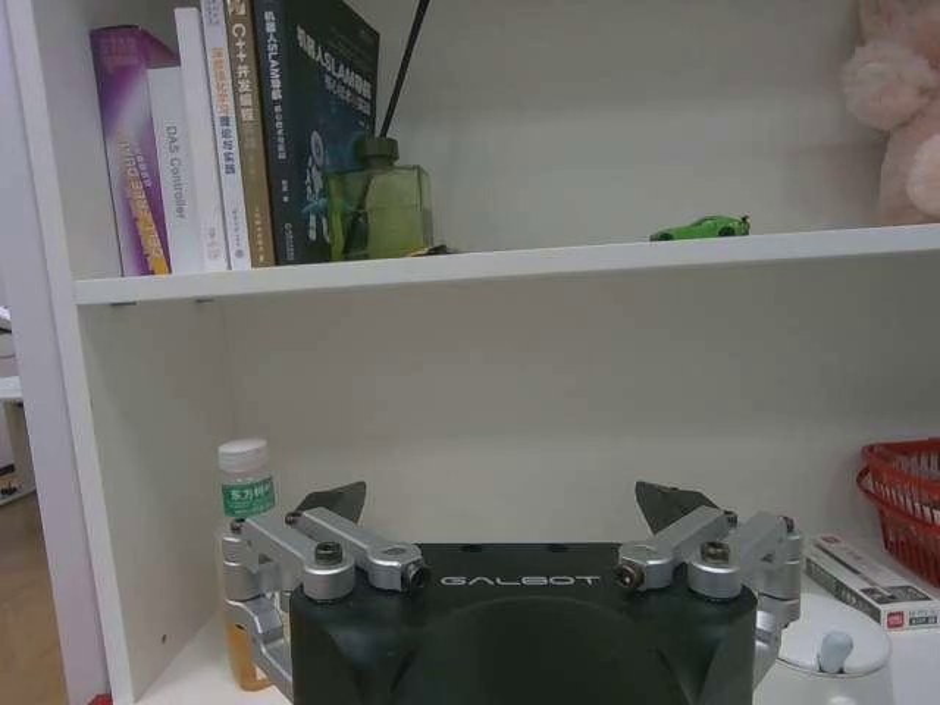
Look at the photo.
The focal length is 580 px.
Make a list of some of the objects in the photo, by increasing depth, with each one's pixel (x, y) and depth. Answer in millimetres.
1. white round container: [796, 677], 332 mm
2. book: [240, 21], 453 mm
3. book: [197, 100], 462 mm
4. book: [122, 56], 465 mm
5. book: [223, 157], 466 mm
6. book: [165, 84], 466 mm
7. white round container: [246, 475], 474 mm
8. green toy car: [710, 226], 487 mm
9. book: [317, 59], 511 mm
10. pink plush toy: [892, 82], 515 mm
11. green glass bottle: [382, 209], 528 mm
12. book: [854, 577], 551 mm
13. red plastic basket: [902, 481], 567 mm

